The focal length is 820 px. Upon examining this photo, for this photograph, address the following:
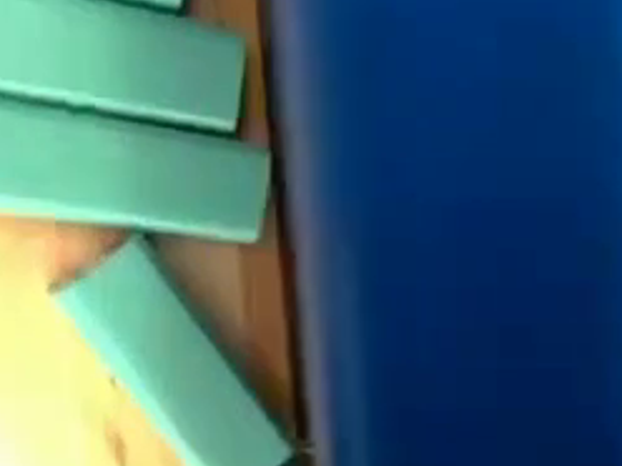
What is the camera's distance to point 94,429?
0.655 ft

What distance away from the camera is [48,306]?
195 millimetres

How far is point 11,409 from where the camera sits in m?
0.19

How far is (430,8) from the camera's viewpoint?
4.5 cm

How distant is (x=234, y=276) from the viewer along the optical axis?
0.21 metres

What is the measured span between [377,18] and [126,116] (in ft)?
0.53

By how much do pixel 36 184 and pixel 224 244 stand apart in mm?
45

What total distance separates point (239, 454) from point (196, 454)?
0.01m

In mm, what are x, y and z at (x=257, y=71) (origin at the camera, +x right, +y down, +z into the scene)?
(-12, -39, 204)

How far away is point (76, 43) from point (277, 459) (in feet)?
0.36

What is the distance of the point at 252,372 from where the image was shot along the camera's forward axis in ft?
0.69

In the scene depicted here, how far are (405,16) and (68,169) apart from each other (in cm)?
15.9

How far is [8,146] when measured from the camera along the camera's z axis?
18.9 cm

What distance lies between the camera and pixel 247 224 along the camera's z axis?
0.20 m

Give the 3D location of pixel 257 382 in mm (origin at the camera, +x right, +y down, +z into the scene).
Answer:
(-13, 38, 210)

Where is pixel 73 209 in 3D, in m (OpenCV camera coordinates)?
(-0.053, -0.005, 0.193)

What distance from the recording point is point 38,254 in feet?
0.63
